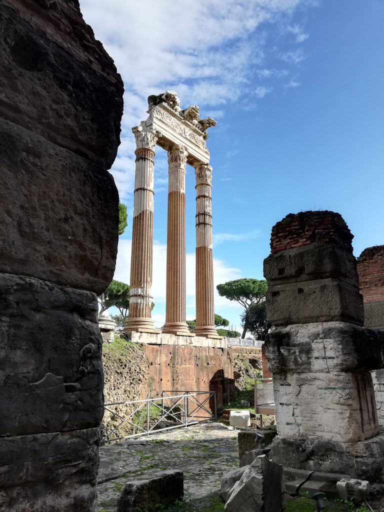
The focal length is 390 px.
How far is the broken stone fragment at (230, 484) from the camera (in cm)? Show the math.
Endpoints: (247, 465), (223, 501)
Physical size ≈ 41.3 cm
Size in pixels = √((247 − 223)² + (501 − 465)²) = 43 px
Depth = focal length × physical size ÷ size in pixels = 390 × 41.3 ÷ 43 = 374.6 cm
